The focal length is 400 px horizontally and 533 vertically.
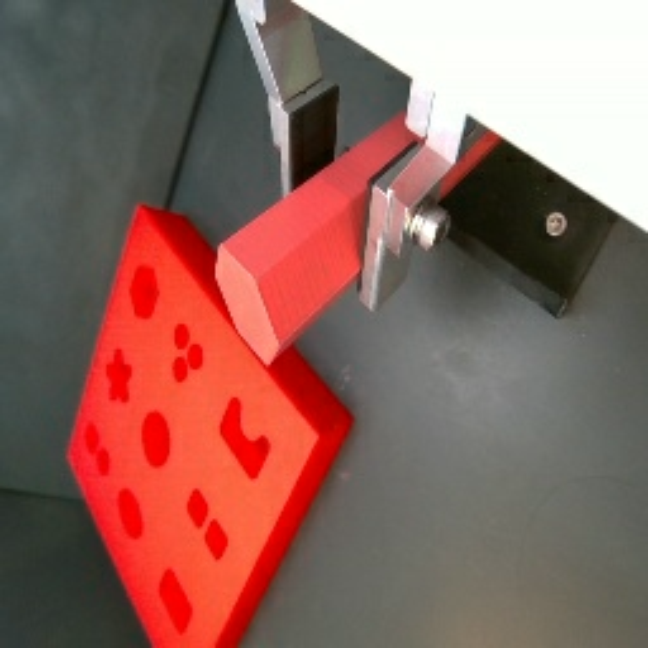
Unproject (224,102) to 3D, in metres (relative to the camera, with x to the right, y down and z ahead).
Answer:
(-0.083, -0.152, 0.356)

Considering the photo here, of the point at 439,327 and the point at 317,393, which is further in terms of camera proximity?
the point at 317,393

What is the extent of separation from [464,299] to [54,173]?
368 mm

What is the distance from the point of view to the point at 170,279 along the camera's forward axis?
32.4 centimetres

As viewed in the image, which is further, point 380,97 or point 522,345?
point 380,97

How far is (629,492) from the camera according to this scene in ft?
0.67

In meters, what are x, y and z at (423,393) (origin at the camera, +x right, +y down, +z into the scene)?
(0.071, 0.033, 0.263)

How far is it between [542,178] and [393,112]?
0.10 m

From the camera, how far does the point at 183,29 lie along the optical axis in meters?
0.34

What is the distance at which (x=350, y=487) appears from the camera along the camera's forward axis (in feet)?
0.96

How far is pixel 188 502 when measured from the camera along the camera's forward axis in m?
0.32

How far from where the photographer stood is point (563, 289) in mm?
213

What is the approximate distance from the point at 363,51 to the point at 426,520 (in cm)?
24.9

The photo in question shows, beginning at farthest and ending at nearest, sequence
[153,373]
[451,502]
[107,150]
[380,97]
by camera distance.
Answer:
[107,150], [153,373], [380,97], [451,502]

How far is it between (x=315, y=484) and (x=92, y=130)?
12.15 inches

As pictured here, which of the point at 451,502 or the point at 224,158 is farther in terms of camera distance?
the point at 224,158

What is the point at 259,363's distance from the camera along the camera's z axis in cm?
27.3

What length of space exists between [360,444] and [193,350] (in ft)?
0.46

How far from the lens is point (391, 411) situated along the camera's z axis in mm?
276

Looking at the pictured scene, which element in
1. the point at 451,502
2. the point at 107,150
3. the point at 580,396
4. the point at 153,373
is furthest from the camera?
the point at 107,150

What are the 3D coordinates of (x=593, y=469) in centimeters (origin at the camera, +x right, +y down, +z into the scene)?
(15.1, 5.8, 21.3)

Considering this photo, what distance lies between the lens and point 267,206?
33.2cm

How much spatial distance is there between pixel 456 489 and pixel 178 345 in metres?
0.23
